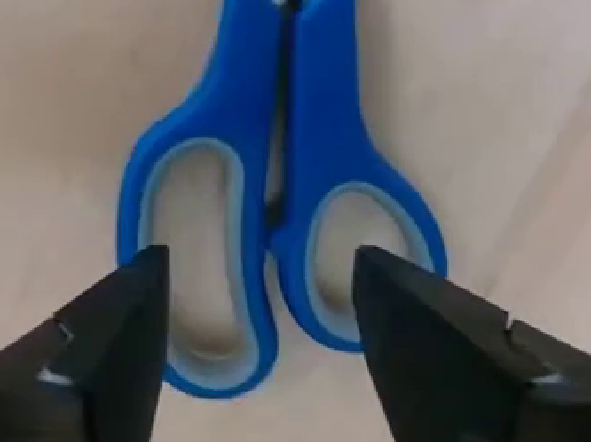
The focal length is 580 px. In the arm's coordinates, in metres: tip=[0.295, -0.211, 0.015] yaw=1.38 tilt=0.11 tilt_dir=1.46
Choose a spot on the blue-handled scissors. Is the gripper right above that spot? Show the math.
Blue-handled scissors: at (316, 118)
Where the gripper would land: (258, 236)
Error right in the image ≈ 0.010 m
Error up in the image ≈ 0.026 m
Image right, in the arm's axes = (cos(yaw), sin(yaw)) = (cos(1.38), sin(1.38)) = (0.190, 0.982)
Image up, in the arm's axes = (-sin(yaw), cos(yaw)) = (-0.982, 0.190)
Move = error right * image right + error up * image up = 0.010 * (0.190, 0.982) + 0.026 * (-0.982, 0.190) = (-0.024, 0.015) m
Target = tip + move = (0.295, -0.211) + (-0.024, 0.015) = (0.271, -0.196) m
Length of the move = sqrt((-0.024)^2 + 0.015^2) = 0.028 m
Lined up (within 0.02 m)? 0.028 >= 0.02, so no
